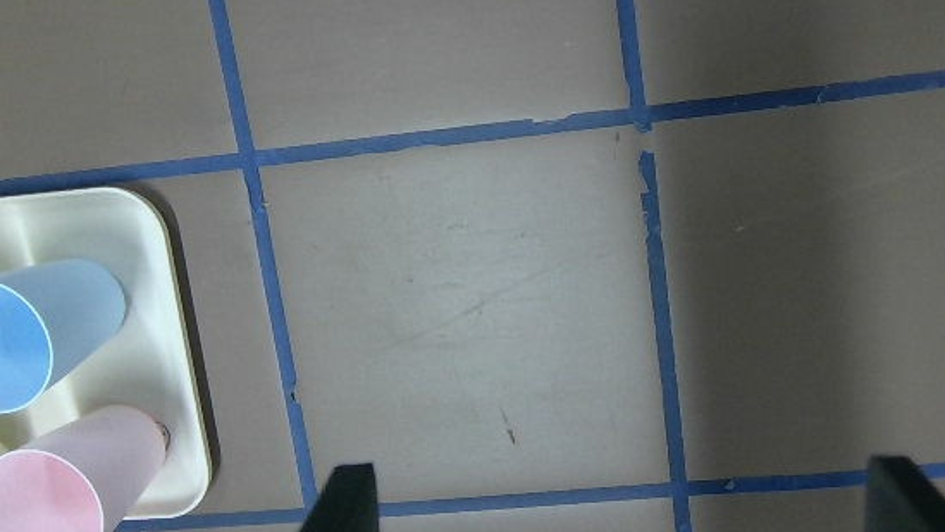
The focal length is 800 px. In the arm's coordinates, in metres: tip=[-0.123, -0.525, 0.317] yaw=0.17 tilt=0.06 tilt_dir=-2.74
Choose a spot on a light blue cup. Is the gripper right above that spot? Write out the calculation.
Light blue cup: at (62, 307)
Going straight down, the gripper lands at: (610, 218)
Error right in the image ≈ -0.307 m
Error up in the image ≈ -0.039 m
Image right, in the arm's axes = (cos(yaw), sin(yaw)) = (cos(0.17), sin(0.17)) = (0.986, 0.169)
Image up, in the arm's axes = (-sin(yaw), cos(yaw)) = (-0.169, 0.986)
Move = error right × image right + error up × image up = -0.307 × (0.986, 0.169) + (-0.039) × (-0.169, 0.986) = (-0.296, -0.090) m
New position = tip + move = (-0.123, -0.525) + (-0.296, -0.090) = (-0.419, -0.615) m
Length of the move = √((-0.296)² + (-0.090)²) = 0.309 m
Lined up (within 0.02 m)? 0.309 ≥ 0.02, so no
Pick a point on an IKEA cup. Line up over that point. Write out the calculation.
IKEA cup: at (74, 481)
Going straight down, the gripper lands at: (610, 218)
Error right in the image ≈ -0.317 m
Error up in the image ≈ -0.146 m
Image right, in the arm's axes = (cos(yaw), sin(yaw)) = (cos(0.17), sin(0.17)) = (0.986, 0.169)
Image up, in the arm's axes = (-sin(yaw), cos(yaw)) = (-0.169, 0.986)
Move = error right × image right + error up × image up = -0.317 × (0.986, 0.169) + (-0.146) × (-0.169, 0.986) = (-0.288, -0.198) m
New position = tip + move = (-0.123, -0.525) + (-0.288, -0.198) = (-0.411, -0.723) m
Length of the move = √((-0.288)² + (-0.198)²) = 0.349 m
Lined up before moving (within 0.02 m)? 0.349 ≥ 0.02, so no
